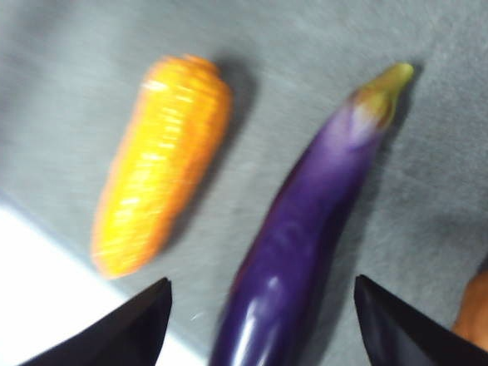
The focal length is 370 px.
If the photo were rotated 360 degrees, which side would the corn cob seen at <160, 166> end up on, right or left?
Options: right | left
left
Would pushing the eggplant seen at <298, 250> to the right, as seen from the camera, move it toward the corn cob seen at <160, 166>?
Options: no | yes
no
